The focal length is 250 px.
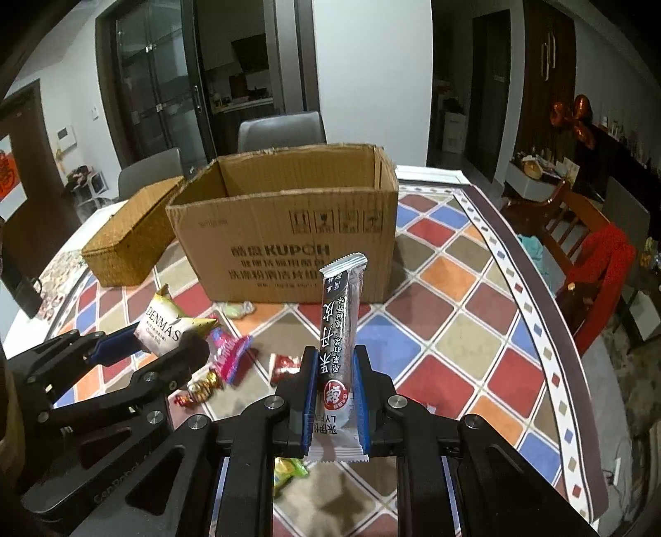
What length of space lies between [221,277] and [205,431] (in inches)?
9.58

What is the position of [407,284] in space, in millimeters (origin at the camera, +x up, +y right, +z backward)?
(0, 95, -325)

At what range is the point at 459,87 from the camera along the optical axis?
2360 mm

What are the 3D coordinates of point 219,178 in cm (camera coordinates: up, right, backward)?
(15.4, -16.7, -32.1)

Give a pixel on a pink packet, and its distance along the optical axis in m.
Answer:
(229, 351), 0.242 m

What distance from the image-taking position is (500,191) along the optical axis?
206.6cm

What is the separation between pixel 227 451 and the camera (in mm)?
63

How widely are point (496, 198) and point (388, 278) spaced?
7.968 ft

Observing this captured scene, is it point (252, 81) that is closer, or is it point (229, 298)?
point (229, 298)

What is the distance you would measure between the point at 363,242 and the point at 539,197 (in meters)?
2.33

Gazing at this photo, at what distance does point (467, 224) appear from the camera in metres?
0.42

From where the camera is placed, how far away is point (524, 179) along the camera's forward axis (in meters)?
1.58

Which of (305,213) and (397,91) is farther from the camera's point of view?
(397,91)

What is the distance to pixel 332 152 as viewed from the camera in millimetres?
302

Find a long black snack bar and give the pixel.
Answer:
(338, 318)

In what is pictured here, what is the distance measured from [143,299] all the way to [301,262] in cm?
29.6

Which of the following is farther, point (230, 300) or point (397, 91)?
point (397, 91)

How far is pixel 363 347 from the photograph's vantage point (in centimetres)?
11.7

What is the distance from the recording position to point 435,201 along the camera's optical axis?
0.48m

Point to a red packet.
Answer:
(285,366)
